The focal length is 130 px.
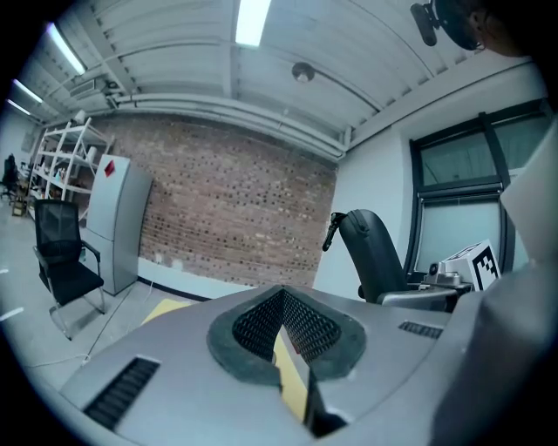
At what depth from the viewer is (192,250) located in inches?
59.02

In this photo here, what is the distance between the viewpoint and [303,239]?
75.28 inches

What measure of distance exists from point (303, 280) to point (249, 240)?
3.411 feet

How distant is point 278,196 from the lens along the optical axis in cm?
180.2

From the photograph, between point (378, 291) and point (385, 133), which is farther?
point (385, 133)

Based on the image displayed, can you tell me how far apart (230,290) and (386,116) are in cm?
297.0

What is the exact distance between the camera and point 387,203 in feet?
3.607

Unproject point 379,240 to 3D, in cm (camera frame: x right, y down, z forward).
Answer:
(10.6, 2.1, 12.1)

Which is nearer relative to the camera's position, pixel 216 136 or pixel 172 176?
pixel 172 176

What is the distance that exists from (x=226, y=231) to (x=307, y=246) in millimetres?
1170

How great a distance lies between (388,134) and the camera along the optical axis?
44.69 inches

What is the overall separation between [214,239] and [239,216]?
43.3cm

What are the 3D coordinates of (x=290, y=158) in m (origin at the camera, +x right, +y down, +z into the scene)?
(0.145, -0.931, 1.846)

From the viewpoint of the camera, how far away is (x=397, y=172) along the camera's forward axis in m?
1.018

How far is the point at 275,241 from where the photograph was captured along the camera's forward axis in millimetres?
1797

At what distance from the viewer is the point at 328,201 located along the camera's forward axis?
2023mm

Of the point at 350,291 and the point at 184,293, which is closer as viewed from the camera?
the point at 350,291
